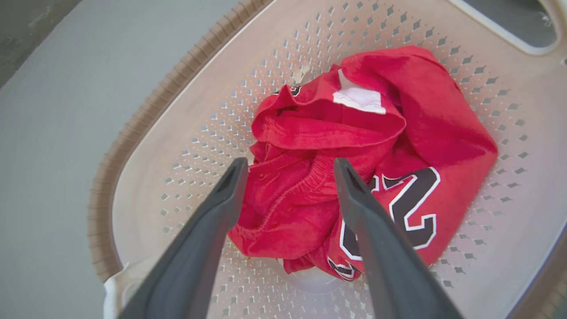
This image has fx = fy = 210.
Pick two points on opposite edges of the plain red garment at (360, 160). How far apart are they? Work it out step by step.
Actual size ~ 19.8 cm
Opposite edges: (256, 139), (481, 186)
Apparent size = sqrt((481 - 256)**2 + (186 - 139)**2) = 230 px
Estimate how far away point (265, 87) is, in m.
0.189
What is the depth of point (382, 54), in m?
0.177
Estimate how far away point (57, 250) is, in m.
0.264
